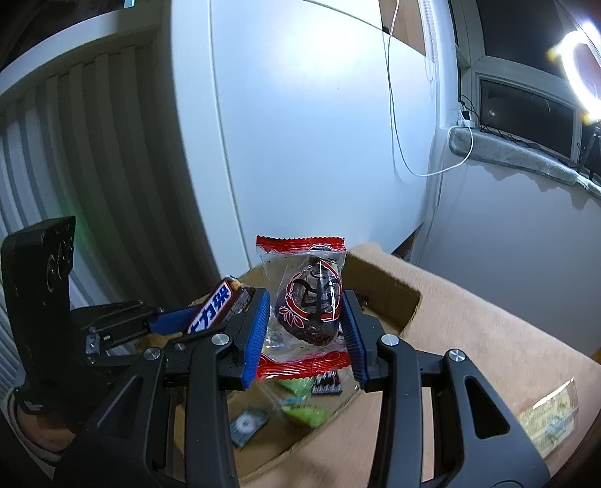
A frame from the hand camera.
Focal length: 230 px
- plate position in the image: Can't see any plate.
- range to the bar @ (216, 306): 14.9 centimeters.
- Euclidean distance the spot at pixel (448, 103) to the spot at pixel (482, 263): 52.4 centimeters.
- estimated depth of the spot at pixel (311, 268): 11.7 centimeters.
